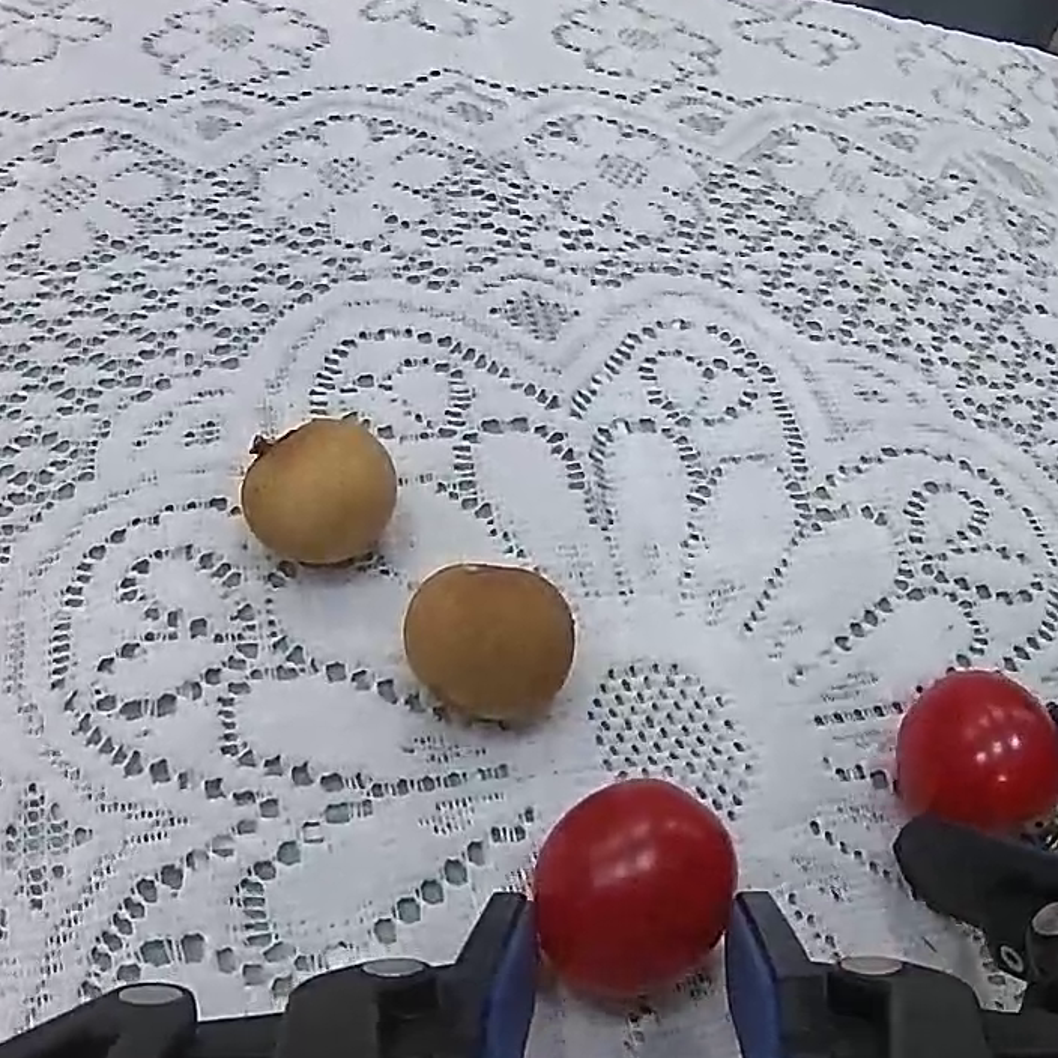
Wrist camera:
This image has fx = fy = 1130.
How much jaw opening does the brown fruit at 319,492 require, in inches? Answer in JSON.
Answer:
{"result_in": 1.1}
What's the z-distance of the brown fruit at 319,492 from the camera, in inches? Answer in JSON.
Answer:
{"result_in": 7.4}
